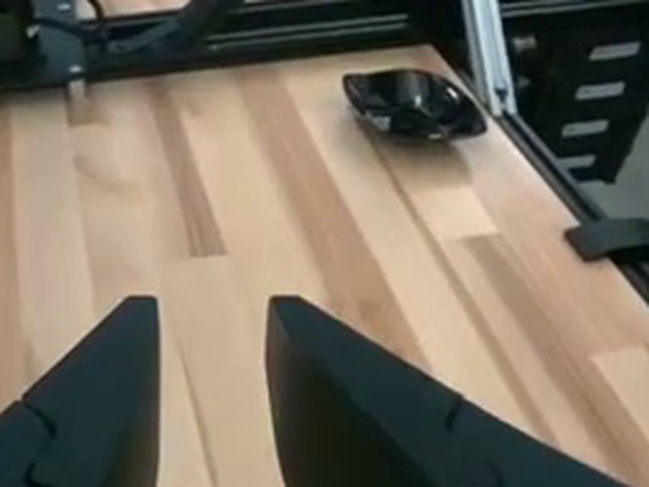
What depth would a depth sensor at the camera report for the spot at (325, 31)?
(A) 43.1 inches
(B) 27.8 inches
(C) 11.5 inches
(D) 17.9 inches
(B) 27.8 inches
What depth would a depth sensor at the camera report for the spot at (500, 305)?
(A) 28.7 inches
(B) 20.4 inches
(B) 20.4 inches
What depth would a depth sensor at the camera report for the spot at (92, 351)?
(A) 1.8 inches
(B) 0.9 inches
(C) 6.3 inches
(D) 3.3 inches
(D) 3.3 inches
What depth would a depth sensor at the camera report for the spot at (125, 424)?
(A) 1.8 inches
(B) 2.7 inches
(B) 2.7 inches
What depth would a depth sensor at the camera report for the spot at (308, 480)?
(A) 3.6 inches
(B) 5.4 inches
(A) 3.6 inches
What depth would a depth sensor at the camera report for the spot at (338, 351)?
(A) 1.8 inches
(B) 3.6 inches
(C) 7.2 inches
(D) 14.6 inches
(B) 3.6 inches
how far the spot at (348, 26) from the spot at (500, 305)
(A) 12.1 inches
(B) 7.5 inches
(A) 12.1 inches
Where along the depth axis is the spot at (348, 26), counting from the camera?
(A) 28.1 inches
(B) 8.8 inches
(C) 15.8 inches
(A) 28.1 inches
